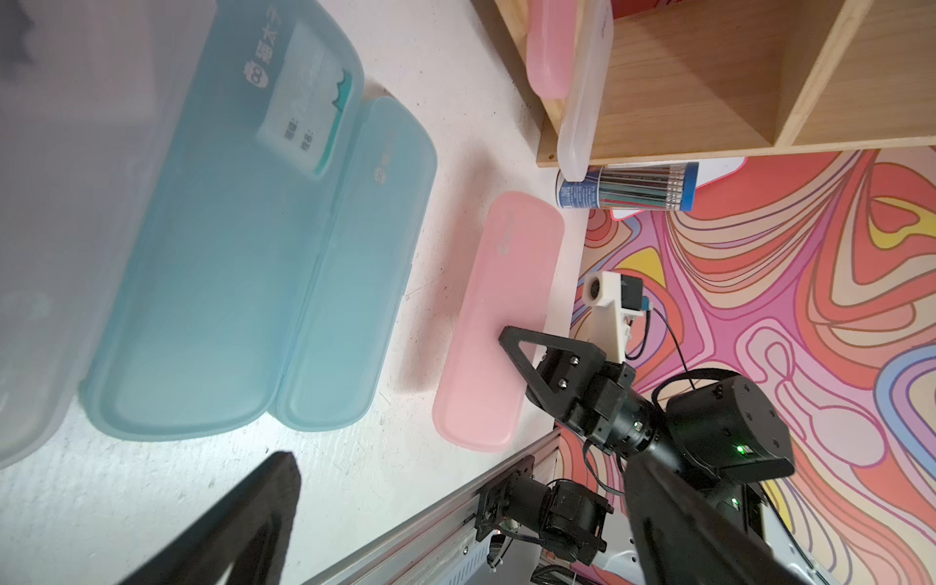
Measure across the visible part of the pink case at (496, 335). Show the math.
True span: about 21.9 cm
Edge pixels: (466, 447), (534, 197)
Span in pixels = sqrt((534 - 466)^2 + (447 - 197)^2) = 259 px
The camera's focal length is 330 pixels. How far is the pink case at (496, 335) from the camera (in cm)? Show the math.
Distance = focal length * true span / span in pixels = 330 * 21.9 / 259 = 27.9 cm
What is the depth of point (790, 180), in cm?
65.6
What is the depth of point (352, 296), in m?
0.222
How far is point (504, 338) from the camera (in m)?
0.285
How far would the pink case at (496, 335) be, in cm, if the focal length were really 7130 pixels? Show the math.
Distance = focal length * true span / span in pixels = 7130 * 21.9 / 259 = 602.9 cm
